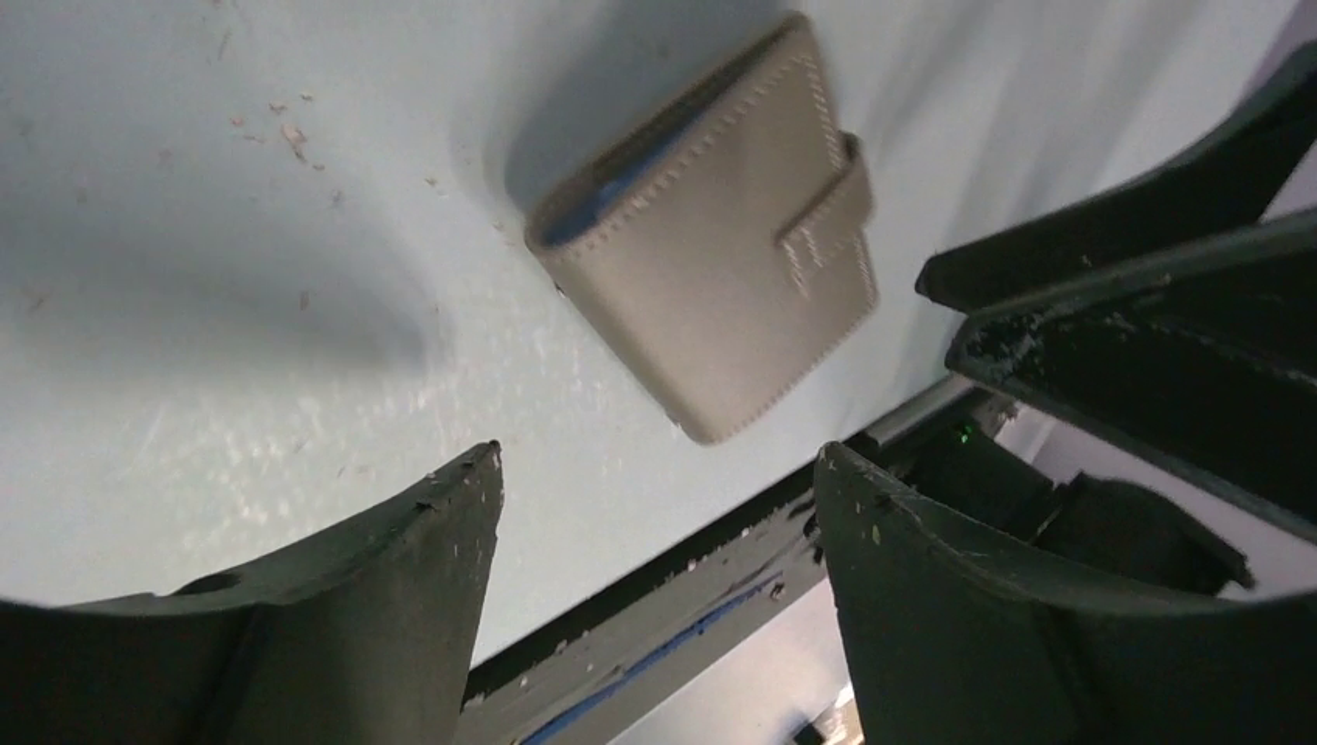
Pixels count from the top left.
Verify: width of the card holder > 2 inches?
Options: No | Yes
Yes
